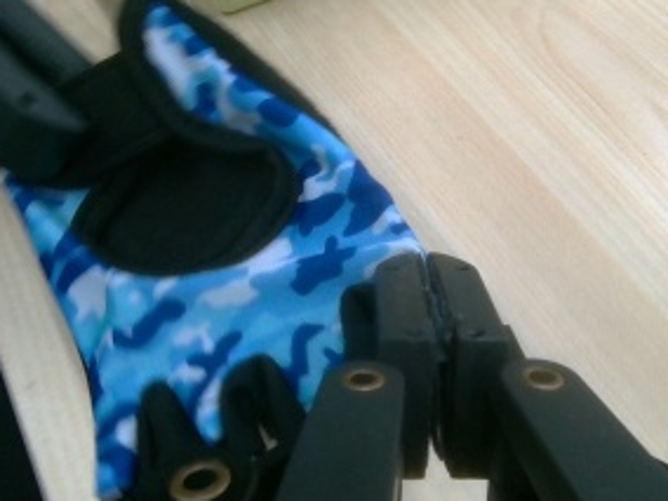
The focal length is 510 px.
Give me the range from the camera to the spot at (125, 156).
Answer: 143 mm
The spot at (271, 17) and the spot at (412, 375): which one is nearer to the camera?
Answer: the spot at (412, 375)
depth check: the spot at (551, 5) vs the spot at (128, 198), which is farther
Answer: the spot at (551, 5)
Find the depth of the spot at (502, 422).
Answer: 66 mm
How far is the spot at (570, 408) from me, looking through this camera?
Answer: 60 mm
